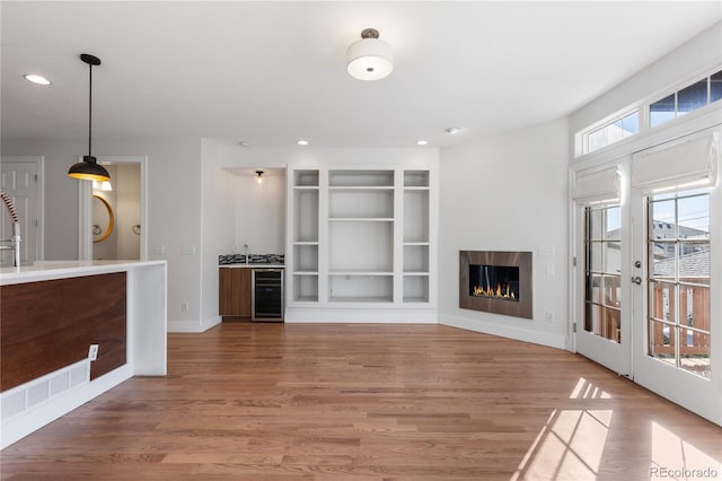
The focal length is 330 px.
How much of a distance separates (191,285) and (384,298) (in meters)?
2.76

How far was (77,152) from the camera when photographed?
4367mm

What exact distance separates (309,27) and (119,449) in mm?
2775

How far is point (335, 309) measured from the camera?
15.9 feet

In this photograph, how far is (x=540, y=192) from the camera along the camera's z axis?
3857 mm

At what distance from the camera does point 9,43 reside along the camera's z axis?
2.27 m

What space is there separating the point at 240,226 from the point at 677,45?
5.44 meters

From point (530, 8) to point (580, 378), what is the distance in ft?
9.43

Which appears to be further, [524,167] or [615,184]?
[524,167]

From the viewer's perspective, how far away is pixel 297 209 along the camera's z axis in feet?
17.1

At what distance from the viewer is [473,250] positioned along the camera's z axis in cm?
445

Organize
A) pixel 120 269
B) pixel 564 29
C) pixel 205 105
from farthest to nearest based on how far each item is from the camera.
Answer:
pixel 205 105 → pixel 120 269 → pixel 564 29

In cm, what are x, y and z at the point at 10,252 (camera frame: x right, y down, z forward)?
(-458, 15, 426)

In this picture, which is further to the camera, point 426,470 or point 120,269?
point 120,269

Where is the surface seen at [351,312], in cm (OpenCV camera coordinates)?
(-14, 106, 482)

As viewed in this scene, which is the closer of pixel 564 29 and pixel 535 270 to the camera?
pixel 564 29

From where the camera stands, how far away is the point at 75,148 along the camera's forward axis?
4371mm

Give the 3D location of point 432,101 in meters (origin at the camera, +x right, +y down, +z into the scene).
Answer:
(0.71, -1.37, 3.21)

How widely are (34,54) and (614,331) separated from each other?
5.30 m

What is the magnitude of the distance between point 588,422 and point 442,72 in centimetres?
275

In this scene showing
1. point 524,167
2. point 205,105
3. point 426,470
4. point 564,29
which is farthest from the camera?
point 524,167

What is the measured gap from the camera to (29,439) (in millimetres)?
1925

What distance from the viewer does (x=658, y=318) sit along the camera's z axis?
8.55 ft
